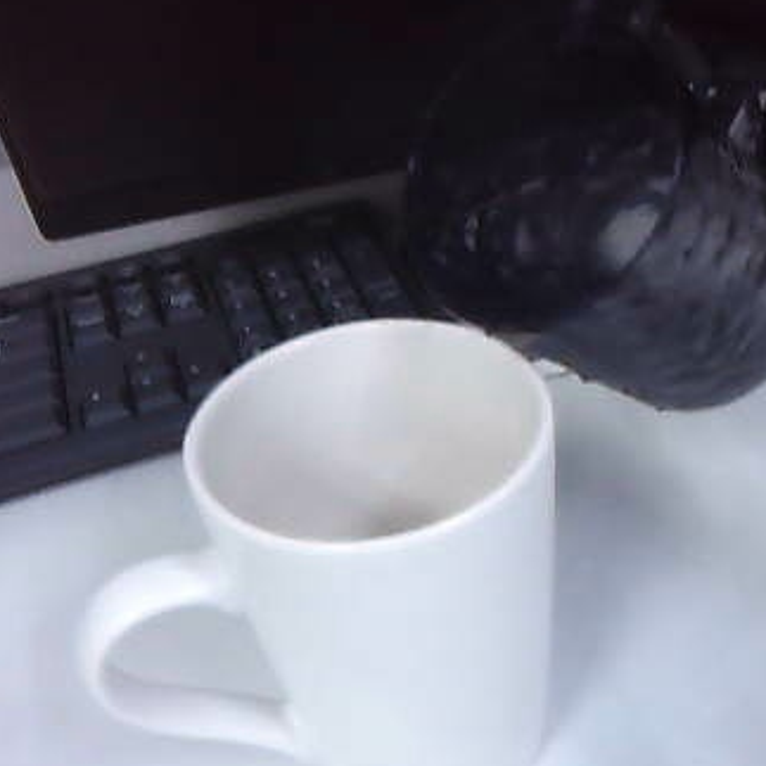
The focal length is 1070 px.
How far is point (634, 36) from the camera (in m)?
0.25
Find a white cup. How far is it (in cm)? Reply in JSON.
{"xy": [371, 461], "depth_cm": 28.4}
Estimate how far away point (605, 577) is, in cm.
37.4
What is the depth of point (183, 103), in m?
0.39
